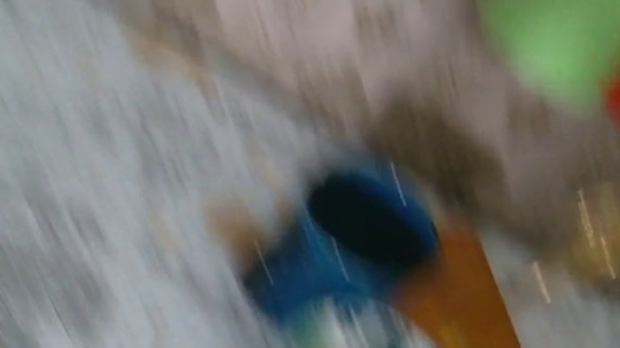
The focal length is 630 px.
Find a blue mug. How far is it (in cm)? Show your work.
Position in the image: (362, 233)
Edge pixels: (262, 310), (411, 191)
Size in the image = √((411 − 262)² + (310 − 191)²) = 191 px
Actual size ≈ 11.4 cm
Distance = focal length × actual size / size in the image = 630 × 11.4 / 191 = 37.6 cm
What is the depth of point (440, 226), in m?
0.482
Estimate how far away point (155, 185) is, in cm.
40.8
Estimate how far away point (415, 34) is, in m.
0.470
